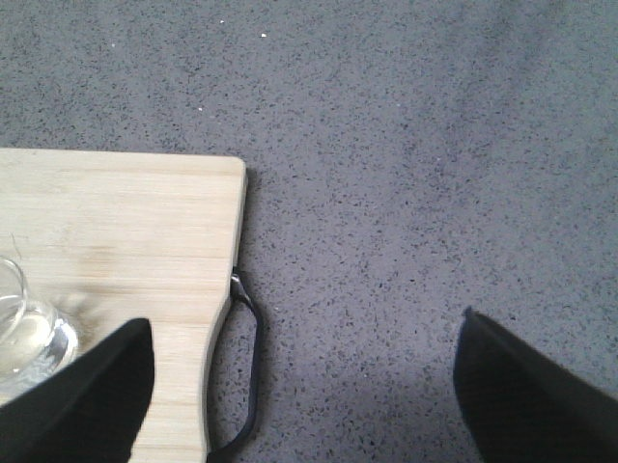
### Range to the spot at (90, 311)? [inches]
10.0 in

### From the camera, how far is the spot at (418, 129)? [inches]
14.1 in

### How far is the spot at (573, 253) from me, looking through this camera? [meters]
0.302 m

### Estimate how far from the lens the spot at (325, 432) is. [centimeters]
24.0 cm

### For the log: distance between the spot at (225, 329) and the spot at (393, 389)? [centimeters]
9.8 cm

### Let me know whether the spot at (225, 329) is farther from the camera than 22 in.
nope

